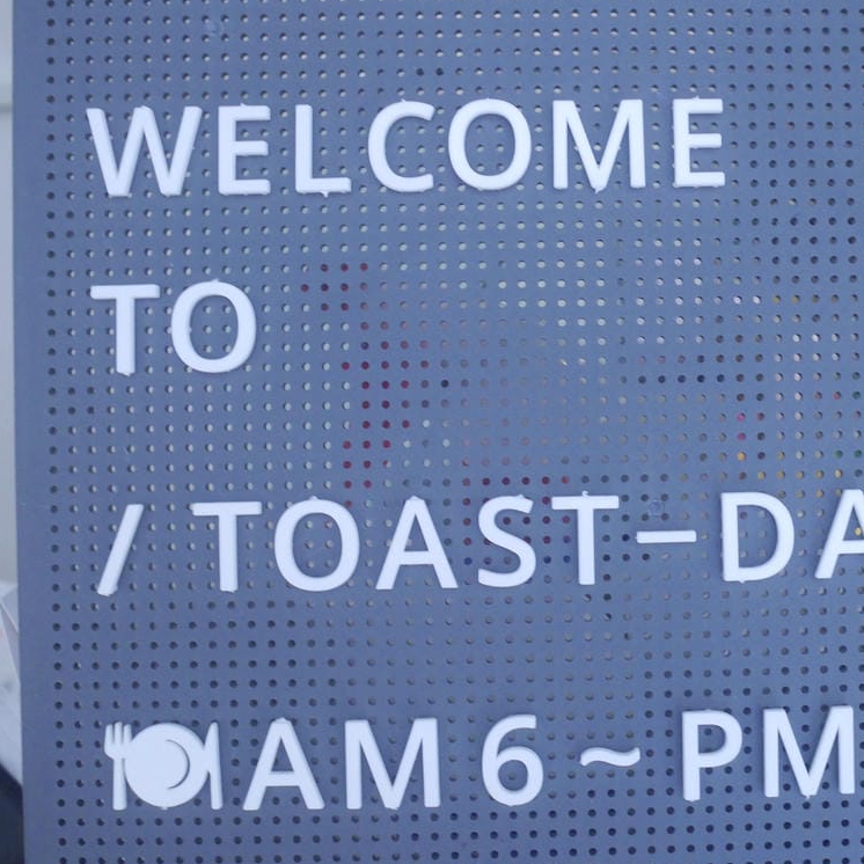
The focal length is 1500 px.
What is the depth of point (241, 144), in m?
0.347
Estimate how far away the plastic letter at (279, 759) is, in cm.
34.8
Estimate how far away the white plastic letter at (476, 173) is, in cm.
35.2
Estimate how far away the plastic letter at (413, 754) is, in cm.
34.9
